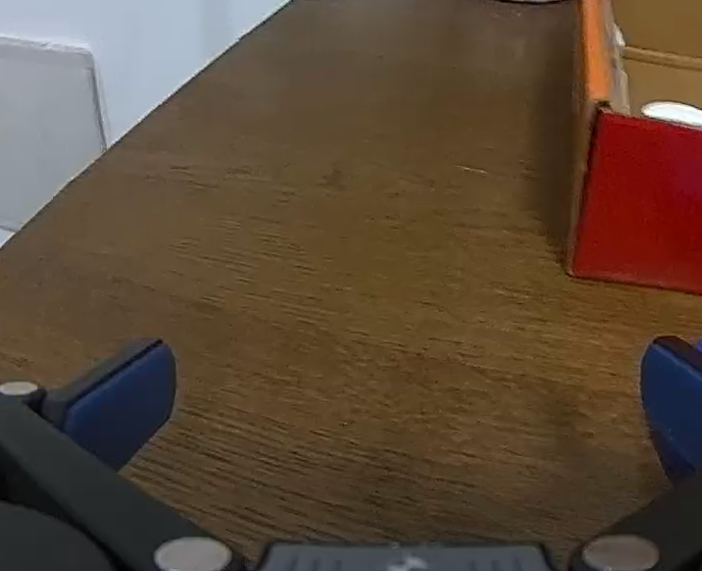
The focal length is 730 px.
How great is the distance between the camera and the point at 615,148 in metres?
0.222

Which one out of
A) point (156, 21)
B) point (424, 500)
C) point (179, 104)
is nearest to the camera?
point (424, 500)

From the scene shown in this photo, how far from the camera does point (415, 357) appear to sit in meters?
0.238

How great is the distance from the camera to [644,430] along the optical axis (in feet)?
0.687

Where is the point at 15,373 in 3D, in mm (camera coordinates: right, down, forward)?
(-113, 33, 229)

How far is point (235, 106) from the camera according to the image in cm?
37.2

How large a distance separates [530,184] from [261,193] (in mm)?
118

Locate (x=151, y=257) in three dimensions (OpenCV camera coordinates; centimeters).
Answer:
(-7.7, -0.9, 27.8)

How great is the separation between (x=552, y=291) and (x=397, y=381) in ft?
0.232

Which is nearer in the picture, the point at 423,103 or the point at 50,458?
the point at 50,458

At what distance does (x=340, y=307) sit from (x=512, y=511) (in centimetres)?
9.7

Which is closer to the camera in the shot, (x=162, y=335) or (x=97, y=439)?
(x=97, y=439)

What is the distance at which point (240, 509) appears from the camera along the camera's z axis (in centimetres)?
19.4

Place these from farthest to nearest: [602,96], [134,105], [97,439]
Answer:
[134,105]
[602,96]
[97,439]

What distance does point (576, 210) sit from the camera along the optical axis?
0.809 ft

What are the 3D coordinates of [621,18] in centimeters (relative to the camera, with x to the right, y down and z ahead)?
(16.5, -16.0, 40.4)

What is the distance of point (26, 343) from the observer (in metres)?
0.240

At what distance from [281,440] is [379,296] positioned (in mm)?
70

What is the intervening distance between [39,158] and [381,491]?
903 mm

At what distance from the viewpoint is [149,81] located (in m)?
0.813

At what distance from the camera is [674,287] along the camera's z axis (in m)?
0.255

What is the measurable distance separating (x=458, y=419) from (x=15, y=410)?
149 millimetres

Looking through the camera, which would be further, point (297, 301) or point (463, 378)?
point (297, 301)
